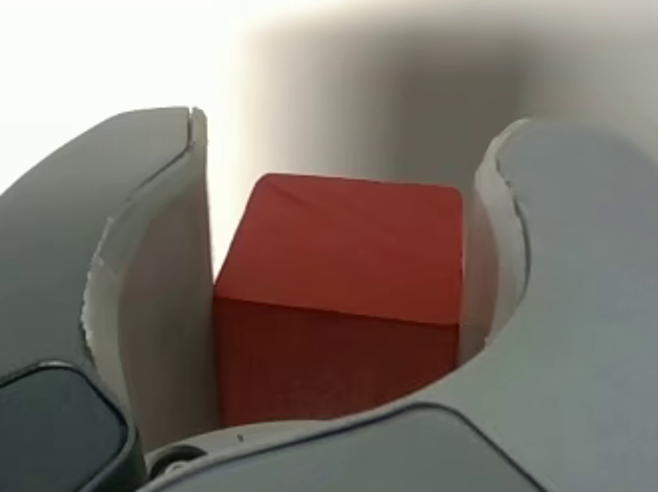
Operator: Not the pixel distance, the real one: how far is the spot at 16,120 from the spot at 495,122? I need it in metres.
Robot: ~0.153 metres
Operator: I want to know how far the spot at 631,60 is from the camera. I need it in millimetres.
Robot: Roughly 220 millimetres from the viewpoint.
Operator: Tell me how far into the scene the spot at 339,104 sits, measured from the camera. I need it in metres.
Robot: 0.235 metres or so.
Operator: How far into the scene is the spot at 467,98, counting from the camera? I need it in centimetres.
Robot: Estimated at 23.0 centimetres.
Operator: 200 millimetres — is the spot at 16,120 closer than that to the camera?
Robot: No.
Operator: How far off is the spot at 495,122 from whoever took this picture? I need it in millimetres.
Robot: Looks like 234 millimetres.
